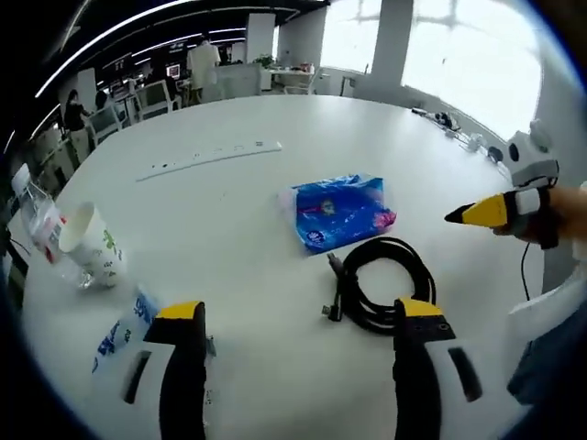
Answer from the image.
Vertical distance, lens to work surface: 6.6 inches
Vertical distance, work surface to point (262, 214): 0.0 inches
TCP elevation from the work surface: 1.7 inches
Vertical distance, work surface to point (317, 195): 1.2 inches
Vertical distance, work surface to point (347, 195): 0.8 inches
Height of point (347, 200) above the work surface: 0.7 inches
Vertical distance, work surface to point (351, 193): 0.9 inches
